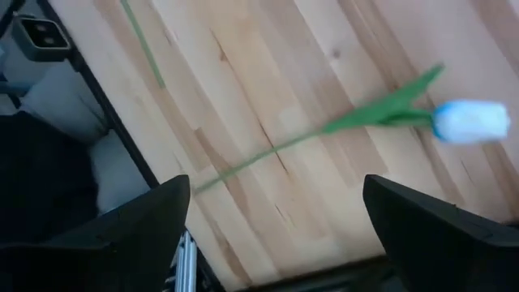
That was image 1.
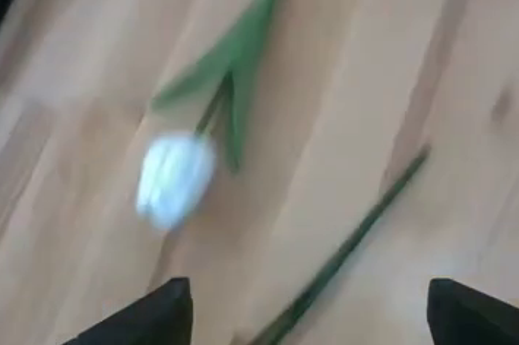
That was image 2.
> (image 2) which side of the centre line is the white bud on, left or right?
left
